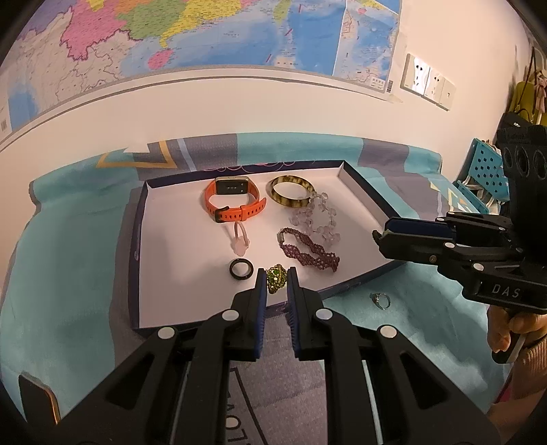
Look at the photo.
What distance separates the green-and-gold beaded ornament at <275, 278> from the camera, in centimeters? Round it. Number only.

13

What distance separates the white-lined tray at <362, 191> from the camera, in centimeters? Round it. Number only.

29

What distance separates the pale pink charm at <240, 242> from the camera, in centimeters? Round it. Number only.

21

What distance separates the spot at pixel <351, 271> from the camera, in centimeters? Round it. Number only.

20

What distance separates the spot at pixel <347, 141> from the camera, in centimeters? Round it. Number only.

38

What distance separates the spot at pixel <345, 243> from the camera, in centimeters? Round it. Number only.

23

